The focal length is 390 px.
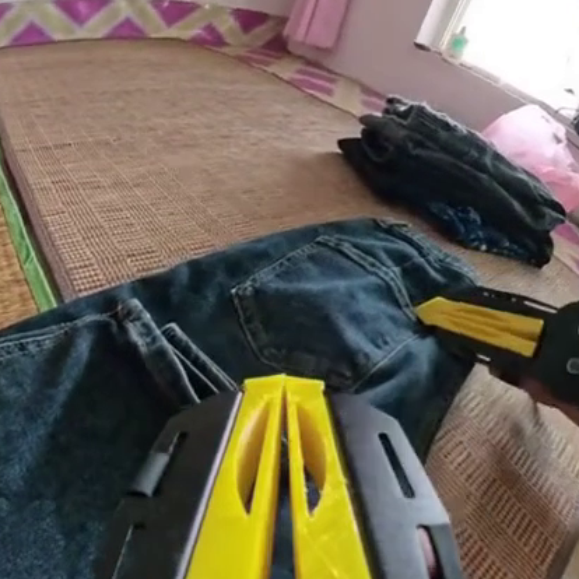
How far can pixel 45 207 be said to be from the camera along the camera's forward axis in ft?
1.714

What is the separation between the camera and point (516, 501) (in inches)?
13.25

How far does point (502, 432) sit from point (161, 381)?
0.384m

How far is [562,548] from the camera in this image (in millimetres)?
303

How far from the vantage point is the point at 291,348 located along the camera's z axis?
38.9 centimetres

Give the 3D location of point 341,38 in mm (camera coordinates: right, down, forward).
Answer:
(300, -1479, 2105)

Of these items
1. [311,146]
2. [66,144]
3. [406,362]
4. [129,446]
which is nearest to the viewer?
[129,446]

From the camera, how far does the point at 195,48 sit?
183.3 cm

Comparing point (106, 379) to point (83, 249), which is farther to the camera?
point (83, 249)

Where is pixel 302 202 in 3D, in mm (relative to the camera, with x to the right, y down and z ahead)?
(24, -159, 720)

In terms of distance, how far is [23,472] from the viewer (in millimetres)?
234

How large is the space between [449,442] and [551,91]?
2007 millimetres

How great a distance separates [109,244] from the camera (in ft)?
1.610

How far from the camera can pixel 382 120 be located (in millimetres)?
882

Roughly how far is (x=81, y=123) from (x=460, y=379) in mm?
894

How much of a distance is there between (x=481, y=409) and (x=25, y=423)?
476 millimetres

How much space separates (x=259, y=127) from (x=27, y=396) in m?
0.884

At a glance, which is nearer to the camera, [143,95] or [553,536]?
[553,536]

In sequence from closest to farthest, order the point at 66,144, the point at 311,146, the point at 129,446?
the point at 129,446, the point at 66,144, the point at 311,146

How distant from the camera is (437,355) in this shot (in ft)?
1.397

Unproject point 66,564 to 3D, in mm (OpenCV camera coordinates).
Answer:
(-153, 176, 196)

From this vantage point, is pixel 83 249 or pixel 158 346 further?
pixel 83 249

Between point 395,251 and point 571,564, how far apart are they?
1.512 ft
